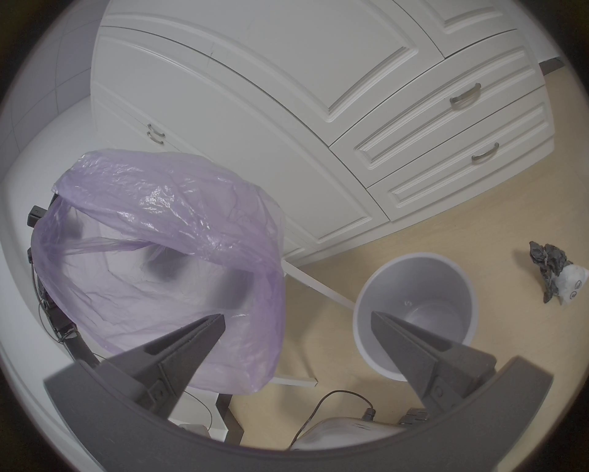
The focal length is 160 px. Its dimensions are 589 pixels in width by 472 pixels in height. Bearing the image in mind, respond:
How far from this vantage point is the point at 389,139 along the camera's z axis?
0.346 meters

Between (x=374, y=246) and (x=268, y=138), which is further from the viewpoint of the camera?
(x=374, y=246)

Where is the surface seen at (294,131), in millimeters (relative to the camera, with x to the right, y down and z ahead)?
(4, -300, 404)

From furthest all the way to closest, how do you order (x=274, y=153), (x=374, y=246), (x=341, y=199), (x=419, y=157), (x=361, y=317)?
1. (x=374, y=246)
2. (x=341, y=199)
3. (x=274, y=153)
4. (x=419, y=157)
5. (x=361, y=317)

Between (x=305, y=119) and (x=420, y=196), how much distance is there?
43.5 centimetres

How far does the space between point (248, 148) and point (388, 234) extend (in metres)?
0.648

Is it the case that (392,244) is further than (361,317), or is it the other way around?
(392,244)

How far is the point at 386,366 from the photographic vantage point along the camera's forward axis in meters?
0.192

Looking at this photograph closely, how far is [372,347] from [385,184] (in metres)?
0.450

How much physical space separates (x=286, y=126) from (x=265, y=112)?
0.244ft

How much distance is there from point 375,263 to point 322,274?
0.310 m

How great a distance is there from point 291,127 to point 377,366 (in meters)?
0.577

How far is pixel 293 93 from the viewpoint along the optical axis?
32.2 centimetres

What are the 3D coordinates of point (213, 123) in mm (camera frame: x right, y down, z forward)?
(-267, -375, 425)

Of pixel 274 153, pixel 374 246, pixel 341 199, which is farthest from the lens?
pixel 374 246

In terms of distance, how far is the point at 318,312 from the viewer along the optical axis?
693 millimetres

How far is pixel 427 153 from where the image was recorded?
33.1 centimetres

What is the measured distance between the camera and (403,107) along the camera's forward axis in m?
0.271

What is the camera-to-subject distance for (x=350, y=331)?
515 millimetres

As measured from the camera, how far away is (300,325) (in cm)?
72.7

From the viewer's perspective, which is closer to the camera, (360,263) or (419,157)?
(419,157)

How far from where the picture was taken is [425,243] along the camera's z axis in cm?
46.5

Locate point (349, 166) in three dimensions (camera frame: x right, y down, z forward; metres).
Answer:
(0.169, -0.212, 0.446)
